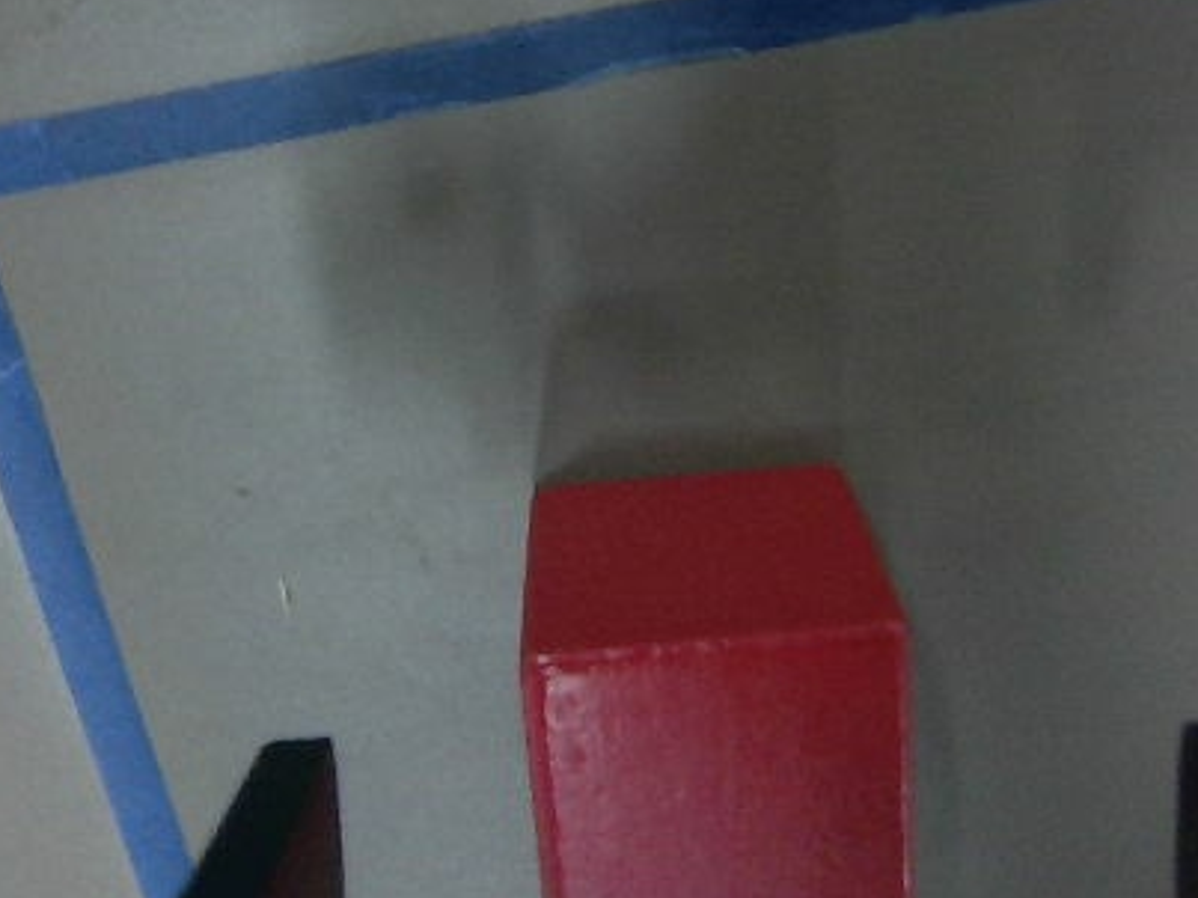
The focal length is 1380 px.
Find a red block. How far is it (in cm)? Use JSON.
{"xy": [714, 646], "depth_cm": 17.1}
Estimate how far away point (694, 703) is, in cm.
17.2
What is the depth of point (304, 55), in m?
0.19
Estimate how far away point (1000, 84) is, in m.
0.20
